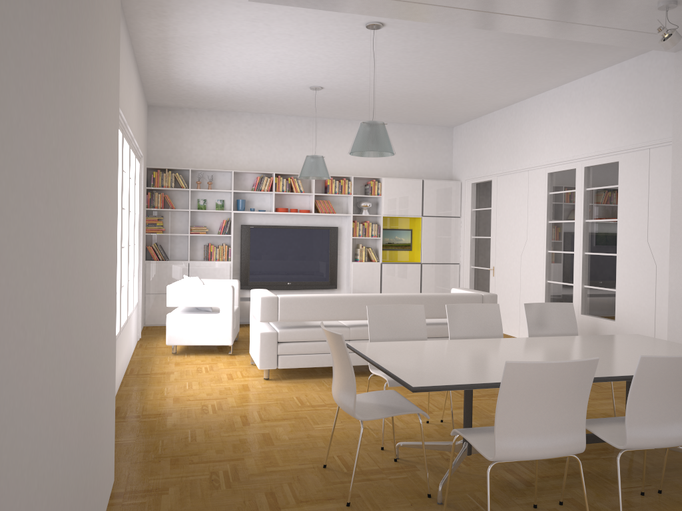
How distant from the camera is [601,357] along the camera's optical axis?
12.2 feet

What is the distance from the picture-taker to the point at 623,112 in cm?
670

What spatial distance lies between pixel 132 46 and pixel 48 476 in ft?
18.9

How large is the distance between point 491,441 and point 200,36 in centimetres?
500

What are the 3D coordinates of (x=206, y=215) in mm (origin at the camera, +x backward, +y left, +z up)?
(-9670, 2209, 457)

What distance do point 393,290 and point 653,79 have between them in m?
5.28

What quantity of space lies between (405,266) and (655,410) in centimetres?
746

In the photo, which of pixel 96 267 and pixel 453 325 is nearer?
pixel 96 267

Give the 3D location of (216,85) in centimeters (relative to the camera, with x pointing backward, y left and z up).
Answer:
(-812, 171, 217)

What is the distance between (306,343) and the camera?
595cm

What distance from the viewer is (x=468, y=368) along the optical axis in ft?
11.0

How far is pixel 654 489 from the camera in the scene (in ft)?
11.4

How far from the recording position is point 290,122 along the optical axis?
1010 cm

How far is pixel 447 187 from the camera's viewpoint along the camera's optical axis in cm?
1046

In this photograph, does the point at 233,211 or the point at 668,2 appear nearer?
the point at 668,2

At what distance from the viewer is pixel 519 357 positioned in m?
3.67

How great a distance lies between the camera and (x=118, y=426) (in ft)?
14.5

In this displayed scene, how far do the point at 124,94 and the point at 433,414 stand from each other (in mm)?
4098

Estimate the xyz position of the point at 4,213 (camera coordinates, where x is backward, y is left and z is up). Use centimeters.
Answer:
(-123, 70, 6)

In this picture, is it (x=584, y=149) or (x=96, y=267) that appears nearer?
(x=96, y=267)

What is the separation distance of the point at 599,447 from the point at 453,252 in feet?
21.3

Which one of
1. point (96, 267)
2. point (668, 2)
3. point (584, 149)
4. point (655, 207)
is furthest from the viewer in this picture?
point (584, 149)

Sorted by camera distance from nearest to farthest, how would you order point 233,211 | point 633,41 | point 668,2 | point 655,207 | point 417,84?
point 668,2
point 633,41
point 655,207
point 417,84
point 233,211
